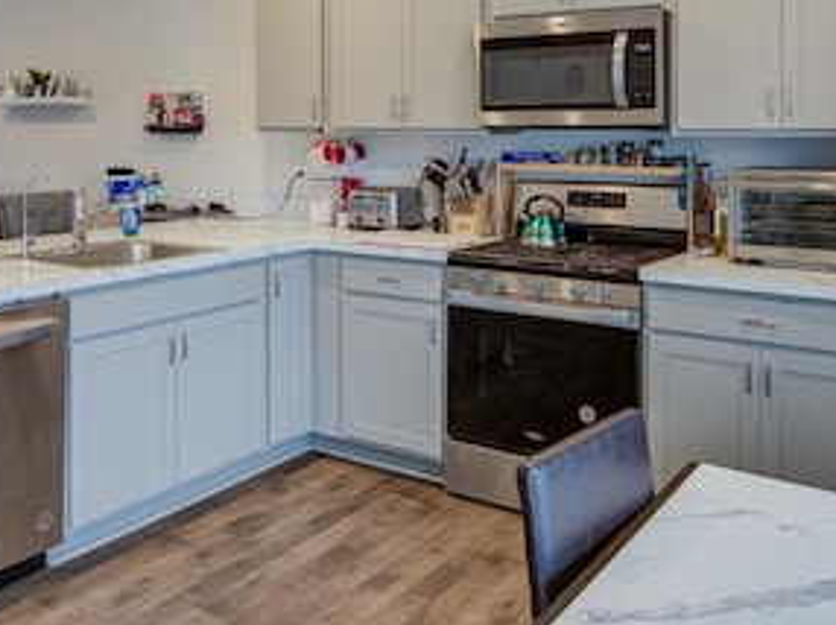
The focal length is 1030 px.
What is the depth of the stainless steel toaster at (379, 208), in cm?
448.4
